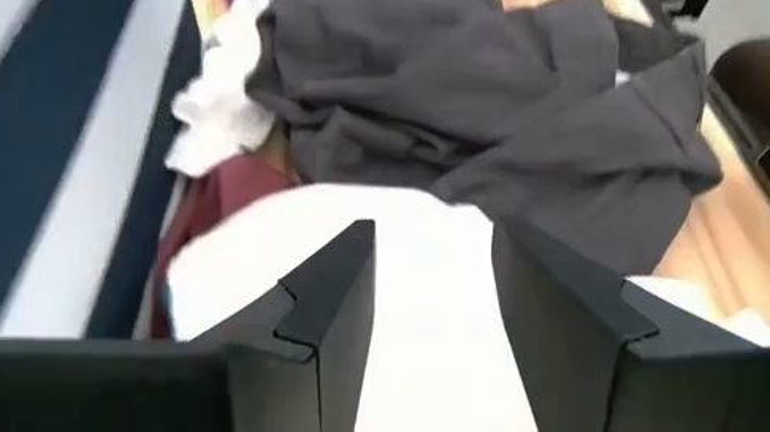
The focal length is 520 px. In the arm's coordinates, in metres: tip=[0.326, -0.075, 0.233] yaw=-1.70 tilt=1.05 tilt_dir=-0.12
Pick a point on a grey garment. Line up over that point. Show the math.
Grey garment: at (441, 94)
Where the gripper would land: (425, 421)
Error right in the picture ≈ 0.019 m
Error up in the picture ≈ 0.210 m
Picture right, in the arm's axes = (cos(yaw), sin(yaw)) = (cos(-1.70), sin(-1.70)) = (-0.129, -0.992)
Picture up, in the arm's axes = (-sin(yaw), cos(yaw)) = (0.992, -0.129)
Move = error right * picture right + error up * picture up = 0.019 * (-0.129, -0.992) + 0.210 * (0.992, -0.129) = (0.206, -0.046) m
Goal = tip + move = (0.326, -0.075) + (0.206, -0.046) = (0.532, -0.121) m
Distance to move = sqrt(0.206^2 + (-0.046)^2) = 0.211 m
Already lined up (within 0.02 m)? 0.211 >= 0.02, so no
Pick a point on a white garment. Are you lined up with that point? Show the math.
White garment: at (228, 122)
Where the gripper would land: (425, 421)
Error right in the picture ≈ -0.143 m
Error up in the picture ≈ 0.217 m
Picture right, in the arm's axes = (cos(yaw), sin(yaw)) = (cos(-1.70), sin(-1.70)) = (-0.129, -0.992)
Picture up, in the arm's axes = (-sin(yaw), cos(yaw)) = (0.992, -0.129)
Move = error right * picture right + error up * picture up = -0.143 * (-0.129, -0.992) + 0.217 * (0.992, -0.129) = (0.234, 0.114) m
Goal = tip + move = (0.326, -0.075) + (0.234, 0.114) = (0.560, 0.039) m
Distance to move = sqrt(0.234^2 + 0.114^2) = 0.260 m
Lined up (within 0.02 m)? 0.260 >= 0.02, so no
